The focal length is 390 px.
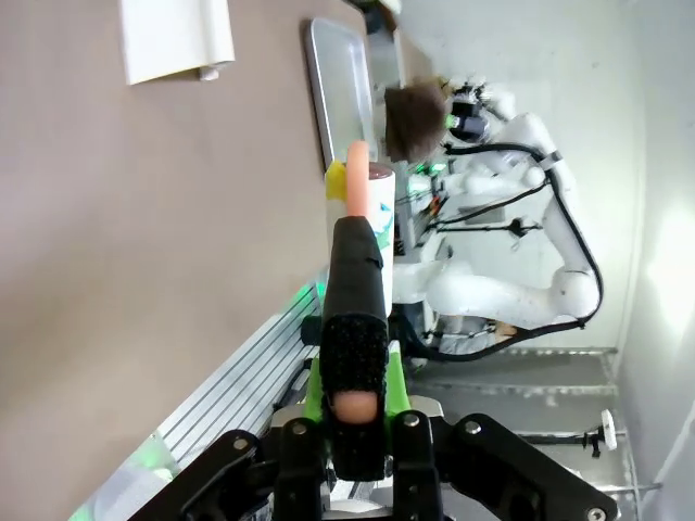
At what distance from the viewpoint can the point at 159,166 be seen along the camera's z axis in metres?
0.38

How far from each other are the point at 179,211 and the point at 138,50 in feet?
0.61

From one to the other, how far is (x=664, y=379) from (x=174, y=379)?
359.8 cm

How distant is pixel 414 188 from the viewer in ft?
7.32

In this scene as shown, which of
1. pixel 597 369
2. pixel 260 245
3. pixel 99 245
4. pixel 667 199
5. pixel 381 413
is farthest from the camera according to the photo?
pixel 597 369

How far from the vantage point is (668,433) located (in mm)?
2247

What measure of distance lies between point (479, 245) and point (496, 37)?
7.525 ft

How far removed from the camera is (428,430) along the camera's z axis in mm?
103

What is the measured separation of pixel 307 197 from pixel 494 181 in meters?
1.64

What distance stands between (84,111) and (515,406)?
13.346ft

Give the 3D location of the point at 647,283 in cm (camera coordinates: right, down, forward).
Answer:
(283.5, 2.5, 306.9)

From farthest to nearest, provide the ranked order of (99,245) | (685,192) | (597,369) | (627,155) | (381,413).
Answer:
(597,369)
(627,155)
(685,192)
(99,245)
(381,413)

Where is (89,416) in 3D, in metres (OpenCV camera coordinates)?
(-0.250, 0.127, 0.295)

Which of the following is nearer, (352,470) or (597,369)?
(352,470)

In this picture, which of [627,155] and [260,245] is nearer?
[260,245]

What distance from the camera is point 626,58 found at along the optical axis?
2831 mm

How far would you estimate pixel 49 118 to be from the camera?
0.791 ft

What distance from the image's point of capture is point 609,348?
12.855 ft

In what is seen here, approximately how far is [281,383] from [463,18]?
419.1 centimetres

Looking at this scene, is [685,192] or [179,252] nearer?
[179,252]

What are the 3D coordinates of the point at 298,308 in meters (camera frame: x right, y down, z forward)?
(-0.143, 0.069, 0.971)

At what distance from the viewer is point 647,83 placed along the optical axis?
8.702 feet

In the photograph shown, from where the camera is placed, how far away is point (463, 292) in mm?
907
